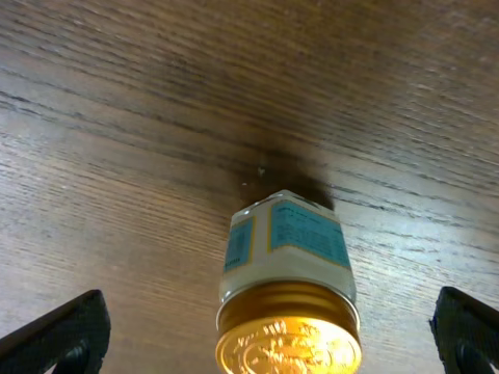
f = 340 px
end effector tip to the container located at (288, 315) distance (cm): 1.6
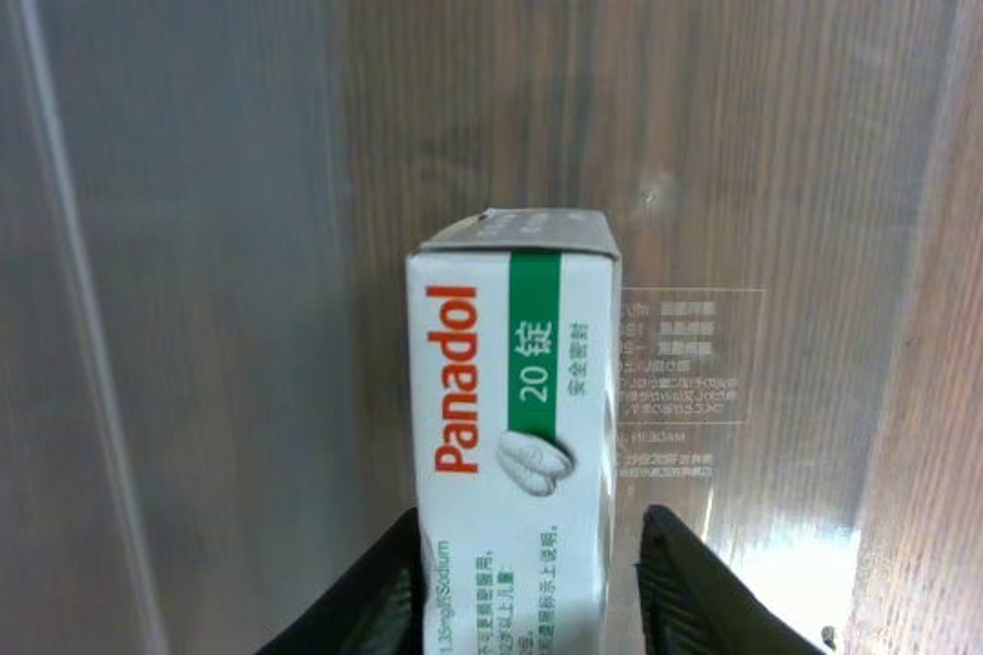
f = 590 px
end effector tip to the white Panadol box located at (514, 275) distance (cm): 4.8
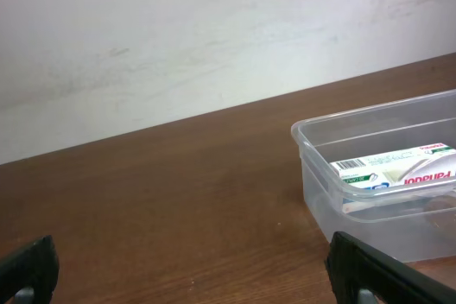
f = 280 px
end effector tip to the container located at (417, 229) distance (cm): 22.1
